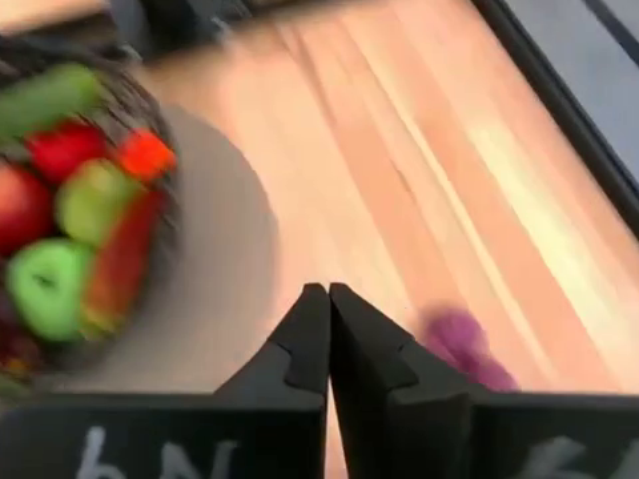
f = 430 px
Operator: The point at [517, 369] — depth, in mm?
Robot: 406
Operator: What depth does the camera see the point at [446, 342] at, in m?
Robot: 0.365
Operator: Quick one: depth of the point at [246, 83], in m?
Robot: 0.485
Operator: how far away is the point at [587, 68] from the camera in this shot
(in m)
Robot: 1.676
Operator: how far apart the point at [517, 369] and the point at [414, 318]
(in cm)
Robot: 10.1
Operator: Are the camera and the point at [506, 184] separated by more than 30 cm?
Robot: yes
